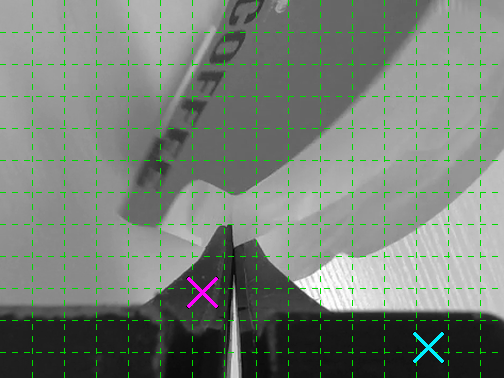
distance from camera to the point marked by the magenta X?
8.7 cm
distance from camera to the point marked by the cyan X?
3.3 cm
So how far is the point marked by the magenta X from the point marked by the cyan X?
6.0 cm
